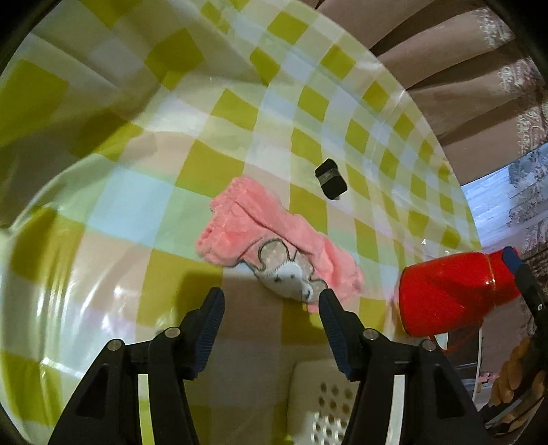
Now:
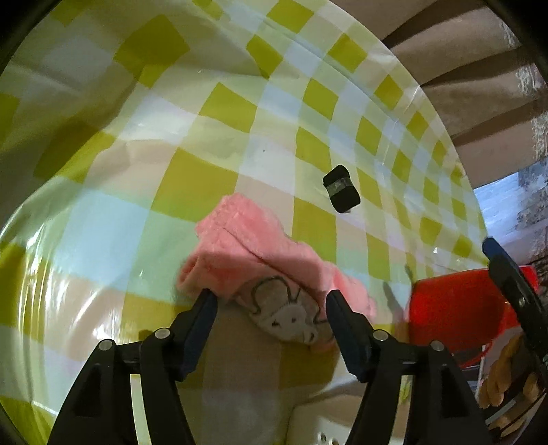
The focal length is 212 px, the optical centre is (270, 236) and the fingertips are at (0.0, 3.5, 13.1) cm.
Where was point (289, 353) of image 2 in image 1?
[290, 308]
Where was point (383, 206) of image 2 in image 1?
[371, 198]
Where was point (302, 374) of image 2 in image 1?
[302, 331]
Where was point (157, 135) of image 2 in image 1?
[178, 129]
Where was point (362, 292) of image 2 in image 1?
[349, 259]
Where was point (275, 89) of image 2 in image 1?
[274, 94]
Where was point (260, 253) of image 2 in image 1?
[263, 221]
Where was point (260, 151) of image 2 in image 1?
[262, 146]
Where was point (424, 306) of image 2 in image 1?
[413, 290]
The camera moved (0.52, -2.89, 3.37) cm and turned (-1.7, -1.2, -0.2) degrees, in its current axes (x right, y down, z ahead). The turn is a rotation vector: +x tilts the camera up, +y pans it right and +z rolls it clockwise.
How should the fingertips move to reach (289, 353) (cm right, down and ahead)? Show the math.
In image 1: (290, 308)
Lens distortion: too large to triangulate
Depth: about 14.2 cm
Right of the camera: about 1.5 cm
Down from the camera: about 8.9 cm
Offset = (right, down, depth) - fingertips = (1.5, 8.9, 14.2) - (0.0, 3.5, 13.1) = (1.5, 5.4, 1.1) cm
Between the fingers? no
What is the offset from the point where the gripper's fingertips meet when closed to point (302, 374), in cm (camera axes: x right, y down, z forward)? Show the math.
In image 1: (302, 331)
Lens distortion: too large to triangulate
Depth: about 14.1 cm
Right of the camera: about 2.6 cm
Down from the camera: about 11.0 cm
Offset = (right, down, depth) - fingertips = (2.6, 11.0, 14.1) - (0.0, 3.5, 13.1) = (2.6, 7.5, 1.0) cm
Between the fingers? no
